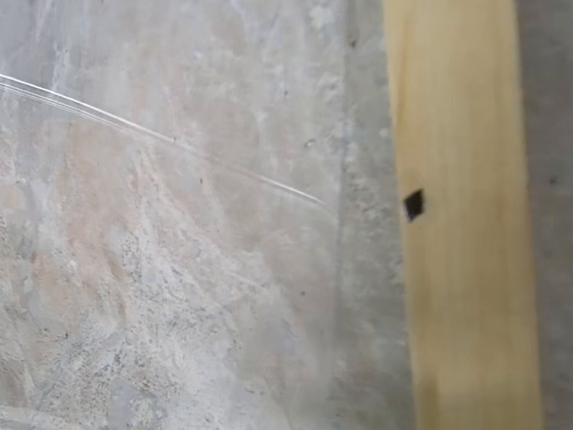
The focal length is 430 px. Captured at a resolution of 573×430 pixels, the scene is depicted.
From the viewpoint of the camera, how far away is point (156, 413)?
5.32 inches

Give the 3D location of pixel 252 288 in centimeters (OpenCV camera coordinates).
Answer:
(-1.0, 2.0, 12.1)

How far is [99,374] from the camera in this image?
5.79 inches

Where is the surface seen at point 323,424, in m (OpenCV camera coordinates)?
(0.009, 0.052, 0.112)

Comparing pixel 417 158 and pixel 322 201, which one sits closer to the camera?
pixel 417 158

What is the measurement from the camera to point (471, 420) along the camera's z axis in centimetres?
8.4

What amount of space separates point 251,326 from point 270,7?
0.079m

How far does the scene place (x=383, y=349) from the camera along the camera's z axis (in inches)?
4.21

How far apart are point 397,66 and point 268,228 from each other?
4.6cm

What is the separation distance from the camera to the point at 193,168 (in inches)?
5.16

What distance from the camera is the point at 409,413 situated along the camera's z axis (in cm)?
10.4

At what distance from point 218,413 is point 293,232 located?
5.7 centimetres

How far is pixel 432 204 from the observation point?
0.089 metres

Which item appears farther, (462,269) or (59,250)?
(59,250)

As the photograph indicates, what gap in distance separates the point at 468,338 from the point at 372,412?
3.4 centimetres

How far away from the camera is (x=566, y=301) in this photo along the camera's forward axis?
0.095 m

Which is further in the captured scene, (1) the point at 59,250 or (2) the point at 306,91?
(1) the point at 59,250

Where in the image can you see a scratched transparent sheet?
[119, 214]
